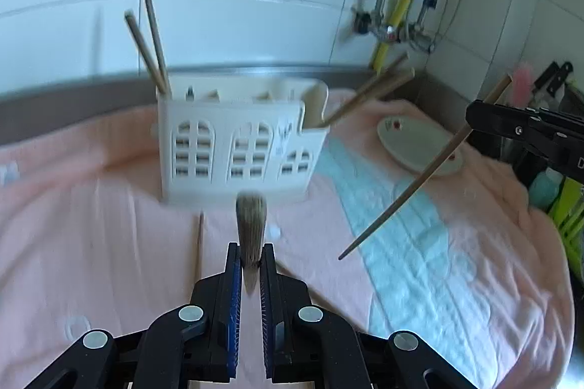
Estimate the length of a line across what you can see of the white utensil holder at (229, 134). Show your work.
Physical span: about 18.5 cm
Opposite edges: (159, 140), (324, 140)
Span in the image = 324 - 159 = 165 px
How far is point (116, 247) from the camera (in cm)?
30.1
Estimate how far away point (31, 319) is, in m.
0.21
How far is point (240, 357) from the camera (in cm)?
23.5
